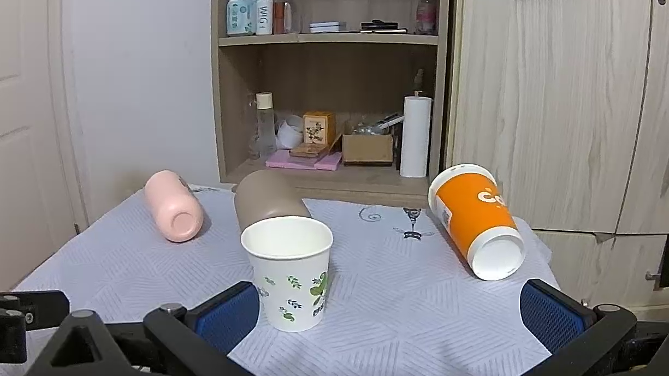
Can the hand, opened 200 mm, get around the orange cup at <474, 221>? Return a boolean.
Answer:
true
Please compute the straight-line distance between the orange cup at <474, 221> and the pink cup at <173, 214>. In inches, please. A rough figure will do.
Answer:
13 in
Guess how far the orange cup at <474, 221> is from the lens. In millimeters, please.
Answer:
415 mm
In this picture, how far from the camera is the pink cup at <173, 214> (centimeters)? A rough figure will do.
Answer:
42 cm
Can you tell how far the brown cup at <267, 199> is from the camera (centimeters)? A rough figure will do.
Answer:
41 cm
